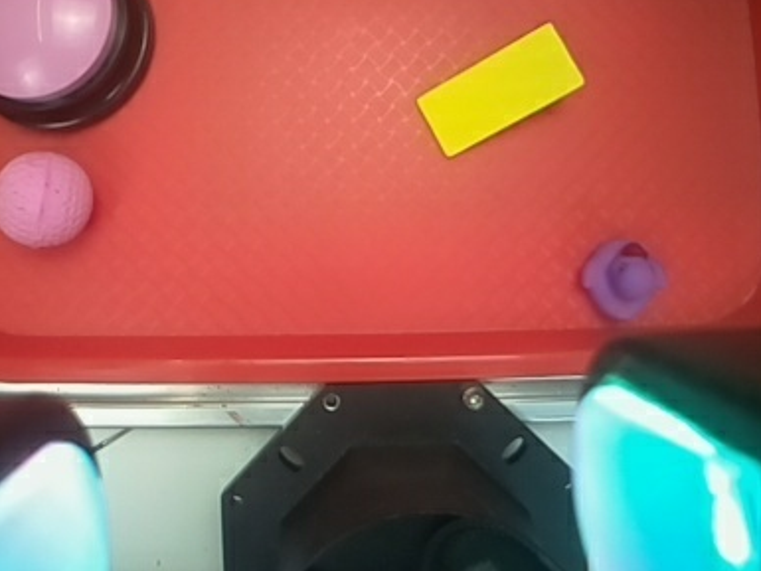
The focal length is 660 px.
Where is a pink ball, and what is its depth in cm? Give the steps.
Position in the image: (42, 194)
Edges: (41, 153), (41, 245)
Span in pixels = 245 − 153 = 92 px
True span ≈ 3.9 cm
Distance = focal length × true span ÷ span in pixels = 660 × 3.9 ÷ 92 = 28.0 cm
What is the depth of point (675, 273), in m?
0.298
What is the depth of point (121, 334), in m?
0.297
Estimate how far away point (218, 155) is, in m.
0.301
